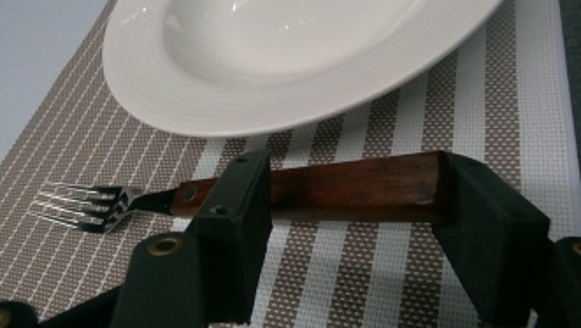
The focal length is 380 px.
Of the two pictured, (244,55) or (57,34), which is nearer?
(244,55)

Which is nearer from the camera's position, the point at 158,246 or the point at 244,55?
the point at 158,246

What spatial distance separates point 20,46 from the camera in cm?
32.9

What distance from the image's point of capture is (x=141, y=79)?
0.18 m

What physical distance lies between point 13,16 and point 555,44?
43.8cm

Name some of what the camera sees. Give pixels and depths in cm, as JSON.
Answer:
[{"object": "white plate", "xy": [313, 20], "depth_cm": 19.8}, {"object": "wooden handle", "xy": [348, 185], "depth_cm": 9.5}]

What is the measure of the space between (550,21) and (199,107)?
150mm

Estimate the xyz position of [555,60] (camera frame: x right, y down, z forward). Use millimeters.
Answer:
(104, -40, 140)

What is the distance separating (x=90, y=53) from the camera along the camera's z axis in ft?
0.92

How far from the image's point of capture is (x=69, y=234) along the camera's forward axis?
196 mm

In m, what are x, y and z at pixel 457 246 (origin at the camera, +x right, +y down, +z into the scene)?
(0.037, 0.018, 0.084)

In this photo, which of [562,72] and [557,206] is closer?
[557,206]

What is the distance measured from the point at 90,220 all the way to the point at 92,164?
1.61 inches

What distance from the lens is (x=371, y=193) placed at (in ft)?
0.30

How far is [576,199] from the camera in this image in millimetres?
115

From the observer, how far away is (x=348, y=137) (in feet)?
0.53

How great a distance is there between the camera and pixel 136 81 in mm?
179

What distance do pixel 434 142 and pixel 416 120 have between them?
0.01 metres
